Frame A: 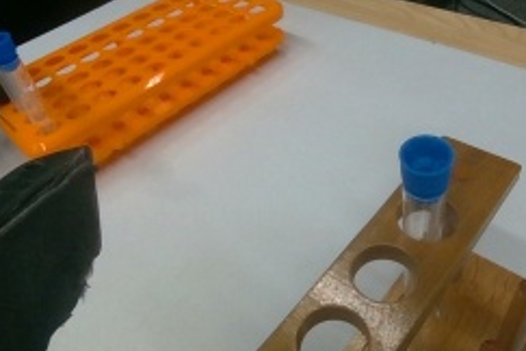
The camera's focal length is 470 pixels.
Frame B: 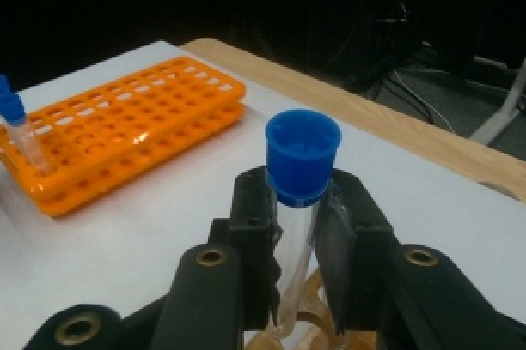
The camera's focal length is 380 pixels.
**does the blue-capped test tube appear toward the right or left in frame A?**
right

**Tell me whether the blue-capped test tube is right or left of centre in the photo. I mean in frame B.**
left

